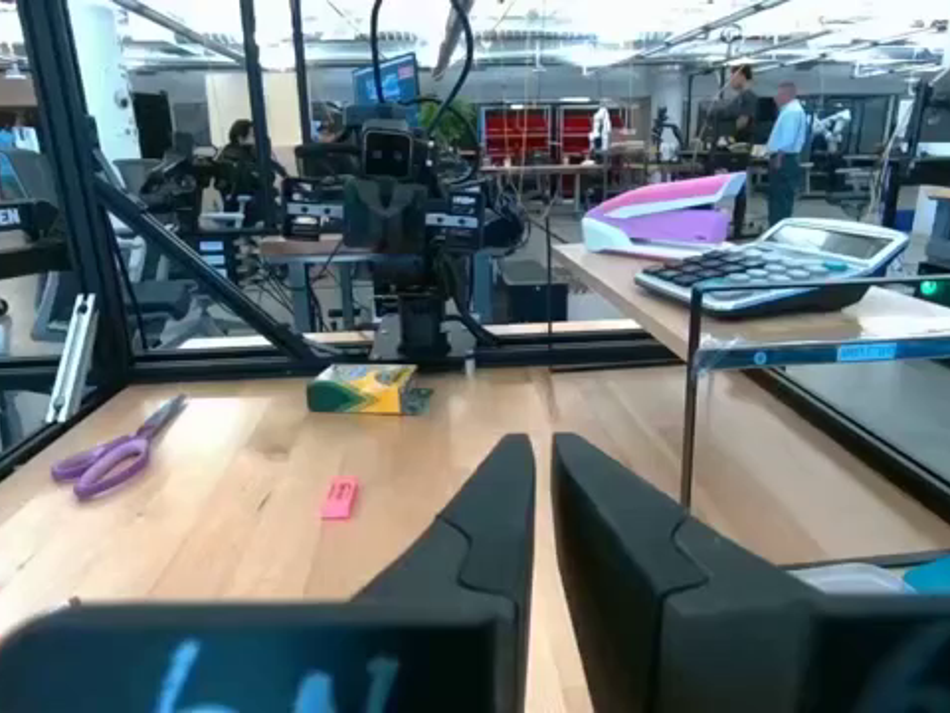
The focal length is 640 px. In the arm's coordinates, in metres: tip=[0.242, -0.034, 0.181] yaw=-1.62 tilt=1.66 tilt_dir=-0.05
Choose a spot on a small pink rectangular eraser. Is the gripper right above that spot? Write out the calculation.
Small pink rectangular eraser: at (337, 508)
Where the gripper would land: below the picture
Offset right in the picture ≈ -0.127 m
Offset up in the picture ≈ 0.328 m
Picture right, in the arm's axes = (cos(yaw), sin(yaw)) = (cos(-1.62), sin(-1.62)) = (-0.049, -0.999)
Picture up, in the arm's axes = (-sin(yaw), cos(yaw)) = (0.999, -0.049)
Move = offset right × picture right + offset up × picture up = -0.127 × (-0.049, -0.999) + 0.328 × (0.999, -0.049) = (0.334, 0.111) m
Goal = tip + move = (0.242, -0.034) + (0.334, 0.111) = (0.576, 0.077) m
Length of the move = √(0.334² + 0.111²) = 0.352 m
Lined up (within 0.02 m)? 0.352 ≥ 0.02, so no
